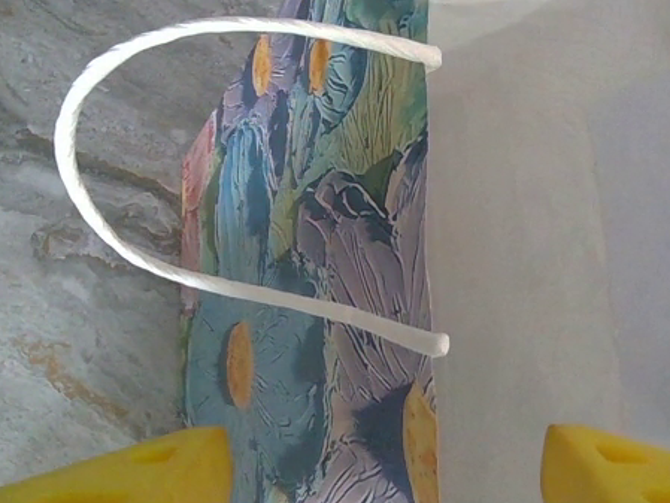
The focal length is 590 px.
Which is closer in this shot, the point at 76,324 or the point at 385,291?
the point at 385,291

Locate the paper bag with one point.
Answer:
[549,179]

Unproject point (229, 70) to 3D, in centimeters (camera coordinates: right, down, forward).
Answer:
(-7.4, -12.6, 41.3)

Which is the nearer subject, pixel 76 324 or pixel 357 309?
pixel 357 309

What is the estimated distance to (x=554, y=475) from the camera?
86 millimetres

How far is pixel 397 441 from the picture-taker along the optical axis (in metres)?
0.132

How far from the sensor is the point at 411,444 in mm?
126

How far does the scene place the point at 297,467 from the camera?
0.183 m

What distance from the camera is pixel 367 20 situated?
0.507 feet

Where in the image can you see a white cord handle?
(103,227)

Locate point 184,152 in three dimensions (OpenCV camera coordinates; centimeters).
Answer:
(-9.7, -6.4, 38.6)

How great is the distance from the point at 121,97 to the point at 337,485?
0.993 ft

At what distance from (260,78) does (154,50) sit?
0.182 m

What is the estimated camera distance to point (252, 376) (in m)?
0.229

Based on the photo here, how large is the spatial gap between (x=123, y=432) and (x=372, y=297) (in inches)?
9.76

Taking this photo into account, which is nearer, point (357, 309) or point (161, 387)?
point (357, 309)

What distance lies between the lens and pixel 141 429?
1.118 ft

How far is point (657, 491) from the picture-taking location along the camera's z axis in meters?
0.067

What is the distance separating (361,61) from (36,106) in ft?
0.890
